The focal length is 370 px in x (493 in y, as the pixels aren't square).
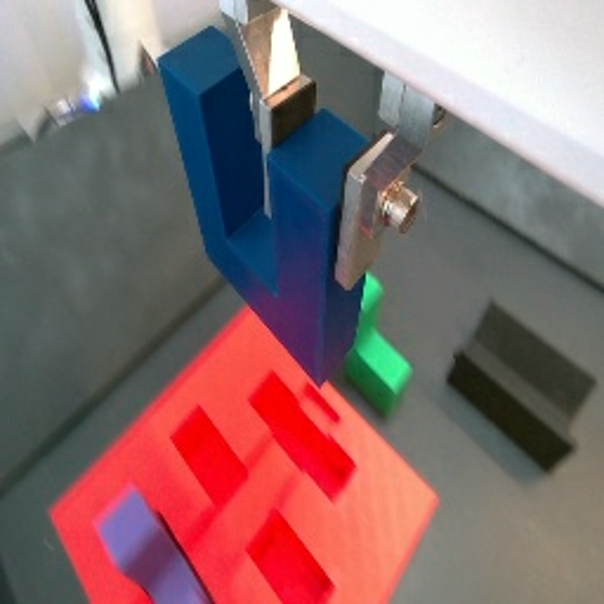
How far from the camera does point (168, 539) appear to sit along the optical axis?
27.3 centimetres

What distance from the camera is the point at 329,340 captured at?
0.183m

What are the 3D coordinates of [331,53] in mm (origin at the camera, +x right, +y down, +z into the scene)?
(58, -298, 580)

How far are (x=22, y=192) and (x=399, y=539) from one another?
0.426 meters

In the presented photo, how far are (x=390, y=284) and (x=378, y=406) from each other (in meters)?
0.141

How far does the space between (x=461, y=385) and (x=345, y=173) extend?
34.8 centimetres

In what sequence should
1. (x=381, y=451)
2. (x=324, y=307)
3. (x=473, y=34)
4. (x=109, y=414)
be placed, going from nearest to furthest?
(x=473, y=34) < (x=324, y=307) < (x=381, y=451) < (x=109, y=414)

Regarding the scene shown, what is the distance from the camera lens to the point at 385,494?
0.311 metres

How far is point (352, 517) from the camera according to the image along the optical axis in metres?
0.302

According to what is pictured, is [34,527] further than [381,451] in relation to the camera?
Yes

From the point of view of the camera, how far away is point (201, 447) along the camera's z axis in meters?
0.370

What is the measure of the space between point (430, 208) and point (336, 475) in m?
0.359

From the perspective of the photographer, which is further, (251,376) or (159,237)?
(159,237)

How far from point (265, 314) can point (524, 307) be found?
404 millimetres

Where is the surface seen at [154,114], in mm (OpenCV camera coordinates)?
(-165, -168, 431)

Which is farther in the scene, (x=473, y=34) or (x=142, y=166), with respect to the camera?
(x=142, y=166)

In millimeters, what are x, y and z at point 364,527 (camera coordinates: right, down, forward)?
(56, 136, 298)

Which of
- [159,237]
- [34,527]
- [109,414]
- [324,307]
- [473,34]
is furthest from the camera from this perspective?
[159,237]

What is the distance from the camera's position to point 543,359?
40.3 cm

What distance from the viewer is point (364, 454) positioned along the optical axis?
1.073 feet

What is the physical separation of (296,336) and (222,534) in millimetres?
178

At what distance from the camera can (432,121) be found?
100 millimetres

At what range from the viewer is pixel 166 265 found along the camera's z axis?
44.7cm
